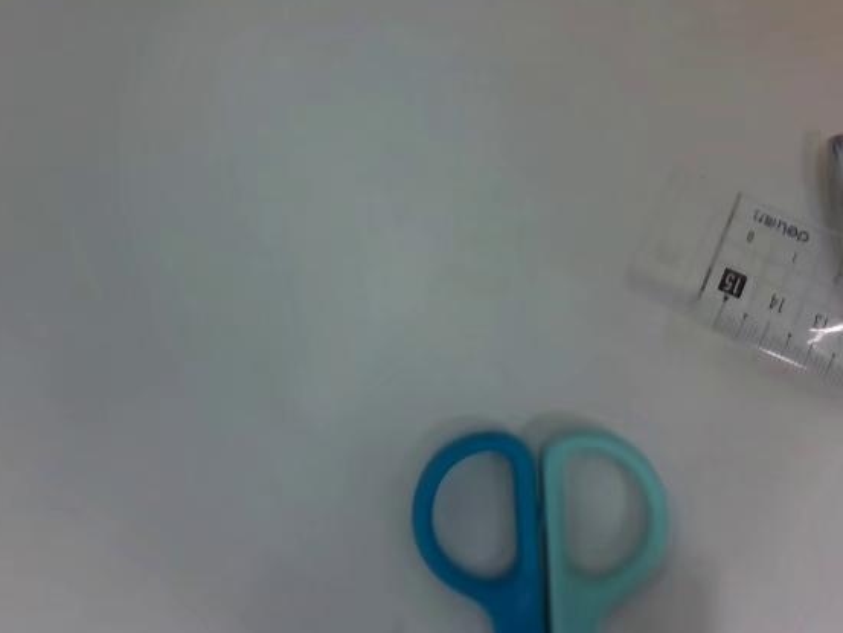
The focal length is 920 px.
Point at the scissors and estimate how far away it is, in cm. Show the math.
Position in the image: (580, 597)
Edges: (415, 536), (666, 536)
Span in pixels = 666 - 415 = 251 px
Physical span ≈ 5.3 cm
Distance = focal length × physical span / span in pixels = 920 × 5.3 / 251 = 19.4 cm
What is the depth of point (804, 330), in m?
0.204
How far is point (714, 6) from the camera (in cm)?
21.4
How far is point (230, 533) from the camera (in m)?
0.202
